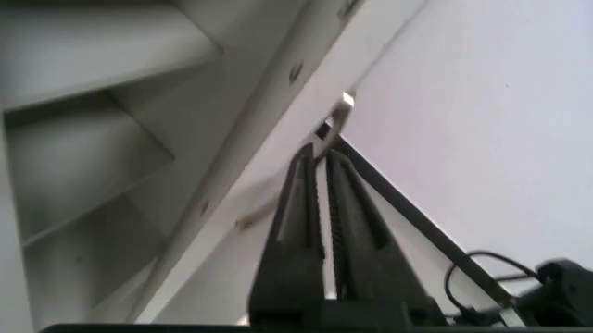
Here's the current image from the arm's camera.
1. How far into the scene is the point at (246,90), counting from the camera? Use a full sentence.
In camera coordinates, the point at (246,90) has a depth of 288 mm.
